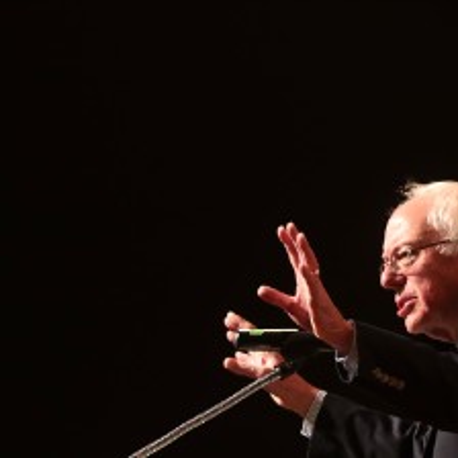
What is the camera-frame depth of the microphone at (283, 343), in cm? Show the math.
Edges: (234, 346), (331, 347)
True size across the line of sight: about 13.6 cm
Apparent size = sqrt((331 - 234)^2 + (347 - 346)^2) = 97 px
Focal length: about 4490 px
Distance = focal length * true size / apparent size = 4490 * 13.6 / 97 = 629.5 cm
